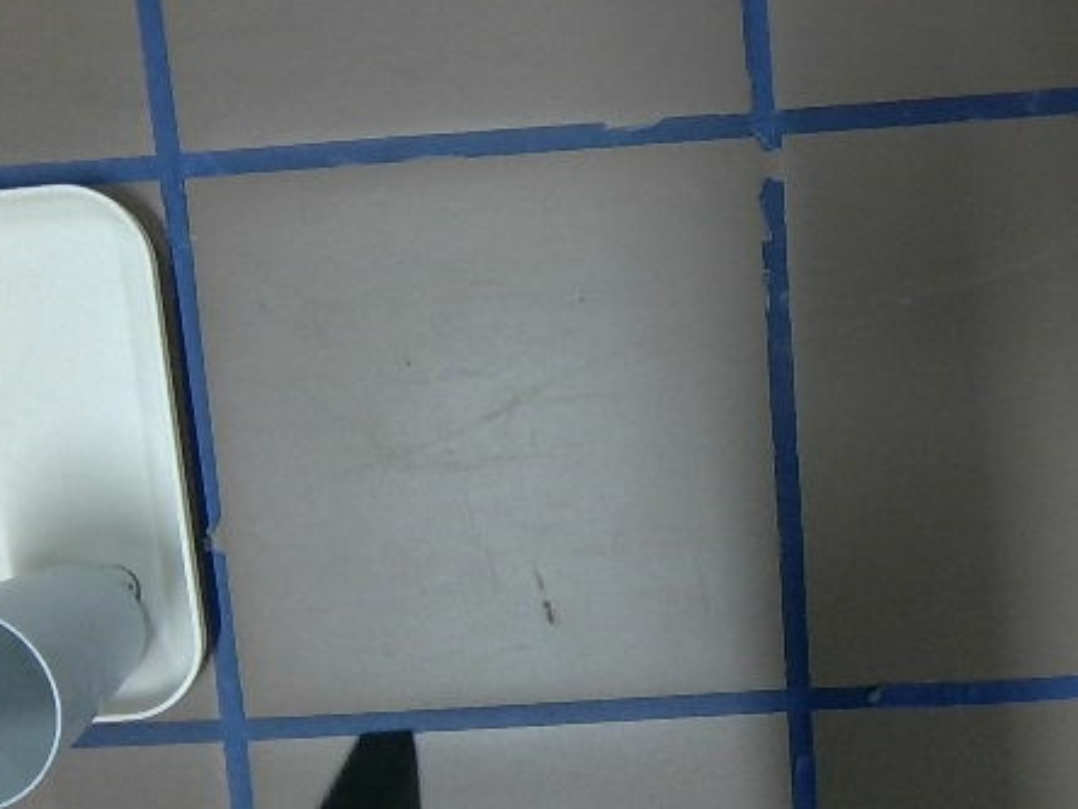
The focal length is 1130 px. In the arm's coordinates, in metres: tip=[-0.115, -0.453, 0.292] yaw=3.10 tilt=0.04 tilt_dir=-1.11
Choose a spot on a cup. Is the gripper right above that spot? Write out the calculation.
Cup: at (1, 669)
Going straight down, the gripper lands at: (721, 432)
Gap right in the image ≈ -0.289 m
Gap up in the image ≈ -0.087 m
Image right, in the arm's axes = (cos(yaw), sin(yaw)) = (cos(3.10), sin(3.10)) = (-0.999, 0.042)
Image up, in the arm's axes = (-sin(yaw), cos(yaw)) = (-0.042, -0.999)
Move = gap right * image right + gap up * image up = -0.289 * (-0.999, 0.042) + (-0.087) * (-0.042, -0.999) = (0.292, 0.075) m
Goal = tip + move = (-0.115, -0.453) + (0.292, 0.075) = (0.177, -0.378) m
Distance to move = sqrt(0.292^2 + 0.075^2) = 0.301 m
Lined up (within 0.02 m)? 0.301 >= 0.02, so no
